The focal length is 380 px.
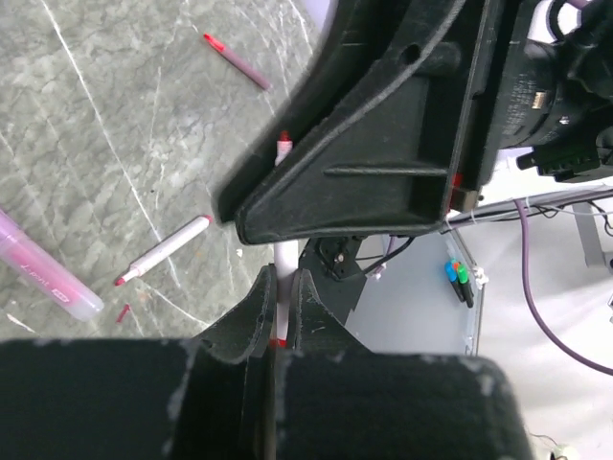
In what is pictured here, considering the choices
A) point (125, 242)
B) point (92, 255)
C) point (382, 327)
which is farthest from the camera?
point (382, 327)

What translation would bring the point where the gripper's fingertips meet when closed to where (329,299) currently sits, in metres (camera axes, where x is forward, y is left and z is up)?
(0.351, -0.038, -0.071)

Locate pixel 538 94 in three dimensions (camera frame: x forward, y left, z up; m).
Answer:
(0.162, -0.102, 0.060)

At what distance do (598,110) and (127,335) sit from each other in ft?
1.148

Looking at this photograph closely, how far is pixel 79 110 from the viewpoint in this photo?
31.3 centimetres

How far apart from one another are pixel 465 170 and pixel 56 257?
0.287 meters

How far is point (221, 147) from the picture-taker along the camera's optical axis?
42.1 cm

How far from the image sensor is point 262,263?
0.434 meters

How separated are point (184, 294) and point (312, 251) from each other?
19.4 centimetres

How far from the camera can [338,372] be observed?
0.106 ft

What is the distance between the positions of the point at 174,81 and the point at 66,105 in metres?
0.117

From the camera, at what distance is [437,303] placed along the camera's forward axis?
75.2 centimetres

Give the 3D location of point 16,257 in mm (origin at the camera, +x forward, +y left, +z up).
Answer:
(249, 193, -17)

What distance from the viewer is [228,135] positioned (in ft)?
1.417

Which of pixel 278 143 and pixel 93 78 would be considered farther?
pixel 93 78

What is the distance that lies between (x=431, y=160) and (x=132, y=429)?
13.2 centimetres

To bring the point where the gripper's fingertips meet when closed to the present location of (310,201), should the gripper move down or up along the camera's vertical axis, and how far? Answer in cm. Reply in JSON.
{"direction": "up", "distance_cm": 2.8}

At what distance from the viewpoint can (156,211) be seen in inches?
13.67

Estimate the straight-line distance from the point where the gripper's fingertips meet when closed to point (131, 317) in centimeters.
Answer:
22.0

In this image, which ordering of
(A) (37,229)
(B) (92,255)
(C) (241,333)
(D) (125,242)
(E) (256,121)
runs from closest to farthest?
(C) (241,333), (A) (37,229), (B) (92,255), (D) (125,242), (E) (256,121)

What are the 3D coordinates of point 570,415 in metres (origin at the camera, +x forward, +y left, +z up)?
(1.277, -0.913, -0.629)

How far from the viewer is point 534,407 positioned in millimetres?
1324

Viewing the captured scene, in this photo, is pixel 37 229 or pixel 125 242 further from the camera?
pixel 125 242

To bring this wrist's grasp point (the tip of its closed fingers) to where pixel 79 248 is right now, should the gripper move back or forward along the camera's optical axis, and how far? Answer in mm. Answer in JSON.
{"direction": "forward", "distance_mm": 143}

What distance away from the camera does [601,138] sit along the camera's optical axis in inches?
7.64

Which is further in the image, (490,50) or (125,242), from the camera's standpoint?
(125,242)

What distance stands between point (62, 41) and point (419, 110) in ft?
1.075
